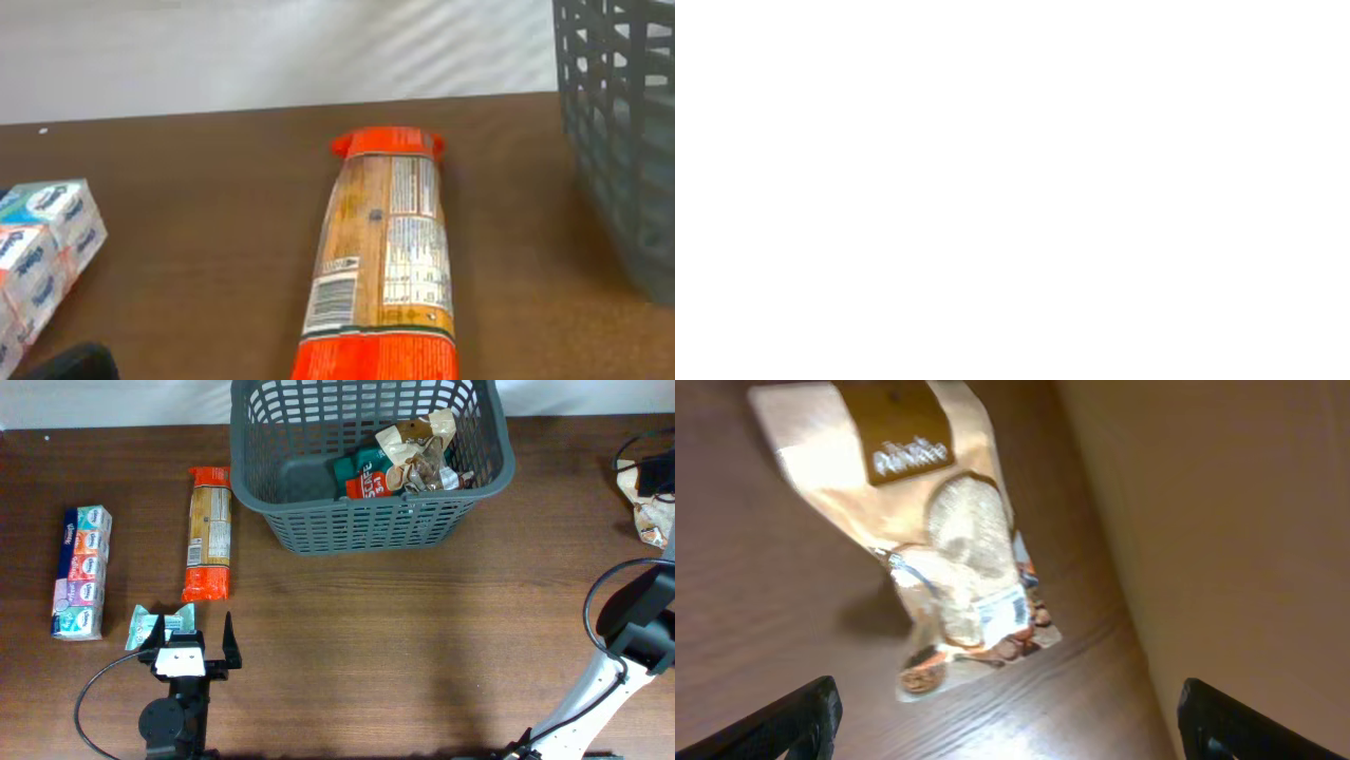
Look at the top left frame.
Tell me the sideways distance I'd have to cover to line up with the orange packet at pixel (382, 292). In centimeters, please.
left 2.1
what's the forward distance to the orange packet at pixel (382, 292) from the fingertips along the approach axis
In centimeters, please. Leave out the unit.
17.9
